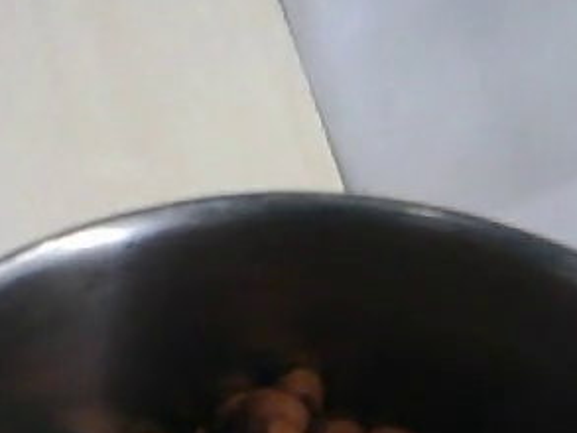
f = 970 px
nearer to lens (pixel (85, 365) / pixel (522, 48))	pixel (85, 365)
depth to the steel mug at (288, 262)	11.5 cm
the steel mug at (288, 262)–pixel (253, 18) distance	44.3 cm
